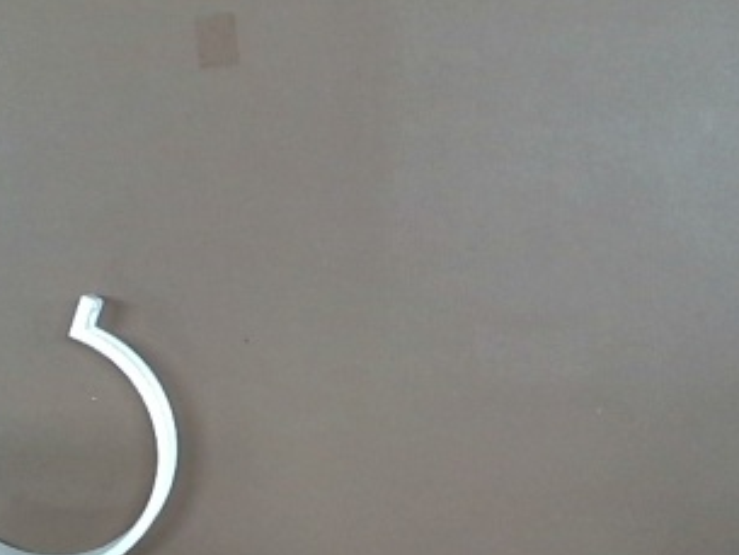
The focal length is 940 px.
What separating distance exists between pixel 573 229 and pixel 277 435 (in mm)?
216

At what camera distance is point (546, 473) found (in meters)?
0.573

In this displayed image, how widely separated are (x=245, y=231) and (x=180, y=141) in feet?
0.212

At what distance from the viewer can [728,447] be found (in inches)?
22.68

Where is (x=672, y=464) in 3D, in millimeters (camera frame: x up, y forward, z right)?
(-115, 575, 186)

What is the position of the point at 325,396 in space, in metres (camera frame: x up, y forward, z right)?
(-0.073, 0.568, -0.027)

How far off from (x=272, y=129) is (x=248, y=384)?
0.497 ft

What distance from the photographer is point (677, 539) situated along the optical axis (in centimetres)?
57.6

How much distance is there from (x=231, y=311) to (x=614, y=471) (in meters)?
0.254

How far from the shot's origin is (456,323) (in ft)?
1.869

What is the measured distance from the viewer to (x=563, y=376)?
572 mm

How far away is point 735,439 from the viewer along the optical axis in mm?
576

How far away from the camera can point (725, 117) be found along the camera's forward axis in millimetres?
572

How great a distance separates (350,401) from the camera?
0.569 metres

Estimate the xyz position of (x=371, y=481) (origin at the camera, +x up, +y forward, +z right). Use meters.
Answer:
(-0.126, 0.570, 0.001)

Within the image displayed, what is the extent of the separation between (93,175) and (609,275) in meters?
0.313

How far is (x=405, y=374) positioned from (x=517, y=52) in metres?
0.198

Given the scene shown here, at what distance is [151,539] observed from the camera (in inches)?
22.28
